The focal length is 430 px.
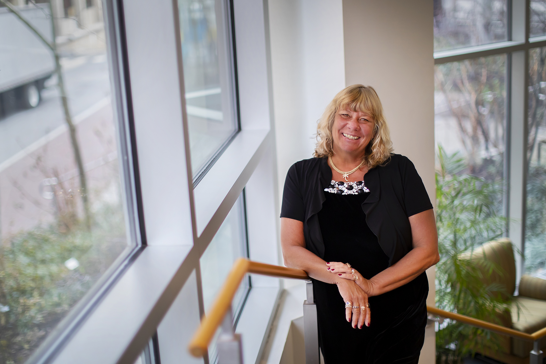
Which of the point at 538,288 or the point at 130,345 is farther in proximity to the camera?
the point at 538,288

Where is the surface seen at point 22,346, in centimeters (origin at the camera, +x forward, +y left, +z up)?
(96, 56, -37)

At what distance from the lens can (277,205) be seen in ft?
9.88

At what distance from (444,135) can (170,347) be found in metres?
4.75

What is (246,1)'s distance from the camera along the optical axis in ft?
8.84

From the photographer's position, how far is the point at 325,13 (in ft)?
8.96

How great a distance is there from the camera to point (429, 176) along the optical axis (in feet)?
10.9

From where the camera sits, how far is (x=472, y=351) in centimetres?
441

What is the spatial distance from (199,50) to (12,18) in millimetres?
1442

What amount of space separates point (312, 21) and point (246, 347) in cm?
206

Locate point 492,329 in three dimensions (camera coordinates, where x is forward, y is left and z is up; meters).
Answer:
(2.98, -1.50, -1.01)

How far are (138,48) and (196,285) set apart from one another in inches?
32.0

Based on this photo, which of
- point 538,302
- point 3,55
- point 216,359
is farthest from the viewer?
point 538,302

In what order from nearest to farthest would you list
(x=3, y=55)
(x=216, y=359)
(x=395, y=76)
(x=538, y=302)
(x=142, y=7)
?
1. (x=3, y=55)
2. (x=142, y=7)
3. (x=216, y=359)
4. (x=395, y=76)
5. (x=538, y=302)

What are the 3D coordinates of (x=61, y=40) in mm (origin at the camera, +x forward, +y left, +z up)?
(1127, 548, 366)

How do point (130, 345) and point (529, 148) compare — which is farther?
point (529, 148)

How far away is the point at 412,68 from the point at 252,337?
81.9 inches

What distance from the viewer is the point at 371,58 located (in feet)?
9.20

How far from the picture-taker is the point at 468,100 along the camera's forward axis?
547 centimetres

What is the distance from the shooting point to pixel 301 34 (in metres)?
2.93

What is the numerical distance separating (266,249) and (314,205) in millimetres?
1114

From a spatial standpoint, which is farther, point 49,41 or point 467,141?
point 467,141

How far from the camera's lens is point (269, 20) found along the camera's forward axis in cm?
282
